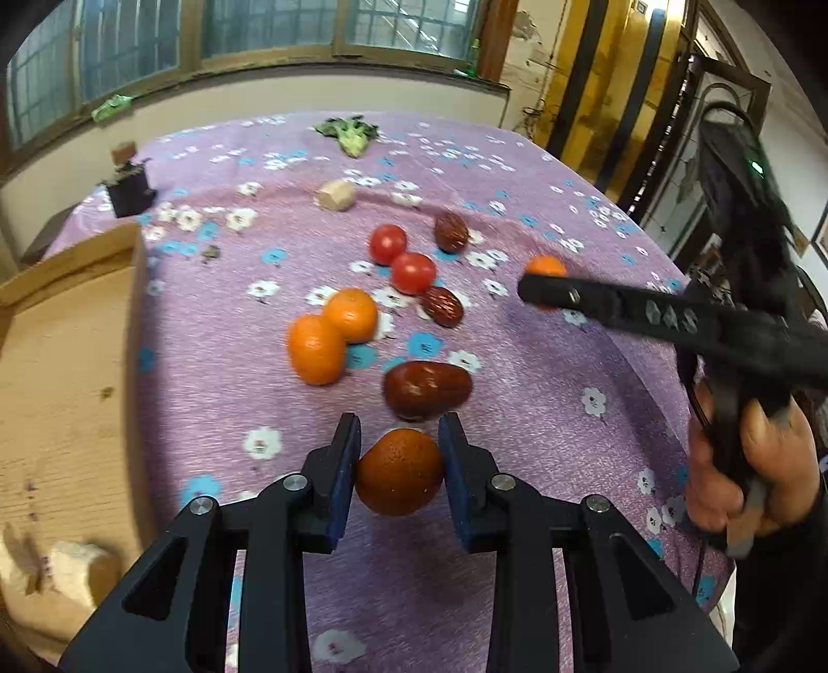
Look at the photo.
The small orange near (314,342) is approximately 2.9 centimetres in width.
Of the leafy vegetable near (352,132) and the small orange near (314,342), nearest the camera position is the small orange.
